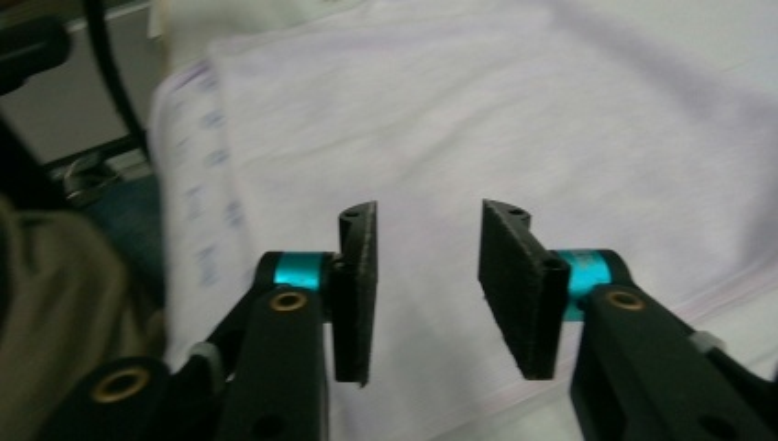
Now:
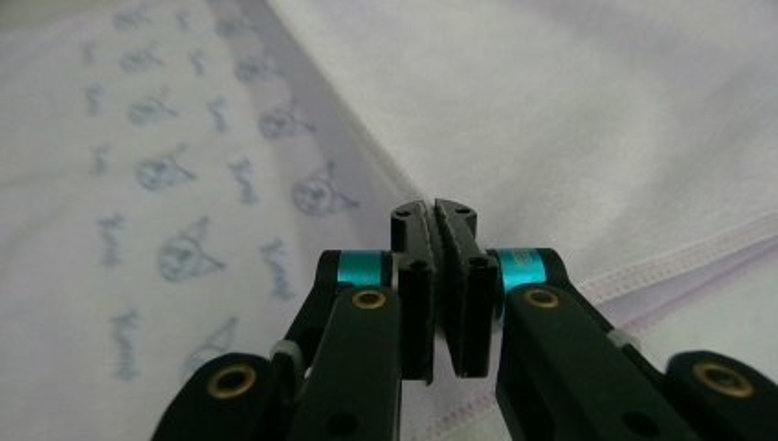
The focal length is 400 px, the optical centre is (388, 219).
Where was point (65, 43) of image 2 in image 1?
[238, 77]
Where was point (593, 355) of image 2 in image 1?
on the gripper
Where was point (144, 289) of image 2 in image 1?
hidden
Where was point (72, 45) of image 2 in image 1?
[244, 78]
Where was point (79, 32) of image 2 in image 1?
[248, 68]
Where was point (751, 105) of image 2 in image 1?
out of view
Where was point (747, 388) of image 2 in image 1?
on the gripper
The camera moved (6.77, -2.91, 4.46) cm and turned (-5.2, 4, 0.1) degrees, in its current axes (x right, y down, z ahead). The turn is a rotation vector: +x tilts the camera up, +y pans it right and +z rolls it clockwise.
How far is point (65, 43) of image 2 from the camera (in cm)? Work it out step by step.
In image 1: (238, 77)
Lens distortion: small
Without the rotation = (238, 77) rotated by (5.2, -4, -0.1) degrees = (198, 30)
Disparity in x = 198 - 65 = 133 px
Pixels from centre = 198 - 388 = -190 px
Depth = (focal length * move right - pixels from centre * move ahead) / disparity = (400 * 6.77 - (-190) * 4.46) / 133 = (2708 - (-847.4)) / 133 = 3555.4 / 133 = 26.7 cm
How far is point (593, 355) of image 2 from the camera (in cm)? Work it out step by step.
In image 1: it moves with the camera, so can't triangulate
Depth: about 5.7 cm
